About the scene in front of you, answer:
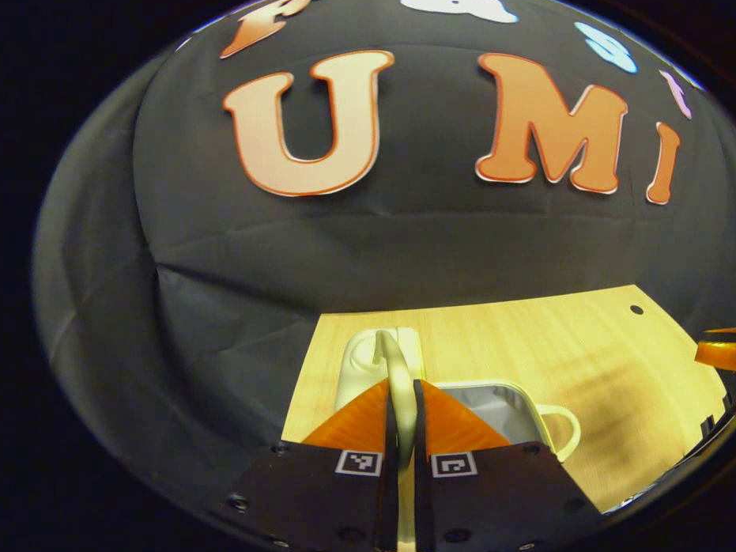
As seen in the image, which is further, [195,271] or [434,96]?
[195,271]

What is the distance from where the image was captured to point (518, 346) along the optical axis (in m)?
0.512

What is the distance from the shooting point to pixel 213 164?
41.3 centimetres

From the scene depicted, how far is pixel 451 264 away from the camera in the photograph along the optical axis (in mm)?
575

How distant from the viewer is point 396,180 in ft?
1.418

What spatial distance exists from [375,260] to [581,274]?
1.991ft

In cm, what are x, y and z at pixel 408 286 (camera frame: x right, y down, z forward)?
(10.1, 3.1, 63.2)

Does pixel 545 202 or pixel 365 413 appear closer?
pixel 365 413

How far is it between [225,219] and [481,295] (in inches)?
26.95

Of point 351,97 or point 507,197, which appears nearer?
point 351,97

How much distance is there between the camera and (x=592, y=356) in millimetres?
414

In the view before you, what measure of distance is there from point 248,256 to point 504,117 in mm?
628

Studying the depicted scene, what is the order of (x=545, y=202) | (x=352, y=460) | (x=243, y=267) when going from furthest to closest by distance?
1. (x=243, y=267)
2. (x=545, y=202)
3. (x=352, y=460)

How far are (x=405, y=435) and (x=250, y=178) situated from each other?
0.527m

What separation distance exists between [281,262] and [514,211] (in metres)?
0.538

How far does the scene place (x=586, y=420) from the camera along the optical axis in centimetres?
28.0

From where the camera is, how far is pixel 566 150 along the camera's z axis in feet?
1.053

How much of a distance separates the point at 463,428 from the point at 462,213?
0.473 m

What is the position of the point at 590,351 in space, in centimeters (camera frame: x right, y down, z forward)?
(55.4, 22.1, 42.6)

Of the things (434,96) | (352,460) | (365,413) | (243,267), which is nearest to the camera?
(352,460)

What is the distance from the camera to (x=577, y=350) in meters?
0.445

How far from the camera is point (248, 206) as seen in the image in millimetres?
483

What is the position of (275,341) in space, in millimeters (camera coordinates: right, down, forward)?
(-282, 217, 701)
